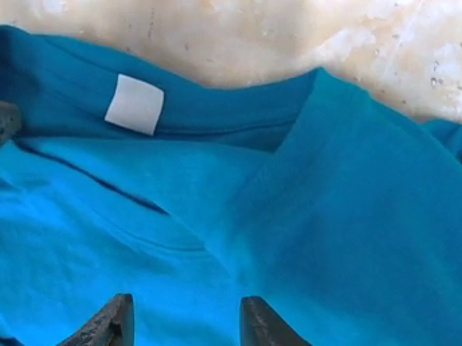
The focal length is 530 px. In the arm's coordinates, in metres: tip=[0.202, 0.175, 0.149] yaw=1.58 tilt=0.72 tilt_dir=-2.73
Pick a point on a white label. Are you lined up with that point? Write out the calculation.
White label: at (134, 110)
Spot straight below the gripper: (241, 251)
Gap right in the image ≈ -0.067 m
Gap up in the image ≈ 0.054 m
Image right, in the arm's axes = (cos(yaw), sin(yaw)) = (cos(1.58), sin(1.58)) = (-0.009, 1.000)
Image up, in the arm's axes = (-sin(yaw), cos(yaw)) = (-1.000, -0.009)
Move = gap right * image right + gap up * image up = -0.067 * (-0.009, 1.000) + 0.054 * (-1.000, -0.009) = (-0.053, -0.067) m
New position = tip + move = (0.202, 0.175) + (-0.053, -0.067) = (0.149, 0.108) m
Distance to move = sqrt((-0.053)^2 + (-0.067)^2) = 0.085 m
Lined up (within 0.02 m)? 0.085 >= 0.02, so no
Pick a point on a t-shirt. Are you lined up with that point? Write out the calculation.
T-shirt: at (191, 197)
Spot straight below the gripper: (241, 251)
Gap right in the image ≈ -0.026 m
Gap up in the image ≈ 0.017 m
Image right, in the arm's axes = (cos(yaw), sin(yaw)) = (cos(1.58), sin(1.58)) = (-0.009, 1.000)
Image up, in the arm's axes = (-sin(yaw), cos(yaw)) = (-1.000, -0.009)
Move = gap right * image right + gap up * image up = -0.026 * (-0.009, 1.000) + 0.017 * (-1.000, -0.009) = (-0.017, -0.026) m
New position = tip + move = (0.202, 0.175) + (-0.017, -0.026) = (0.185, 0.149) m
Distance to move = sqrt((-0.017)^2 + (-0.026)^2) = 0.031 m
Lined up (within 0.02 m)? 0.031 >= 0.02, so no
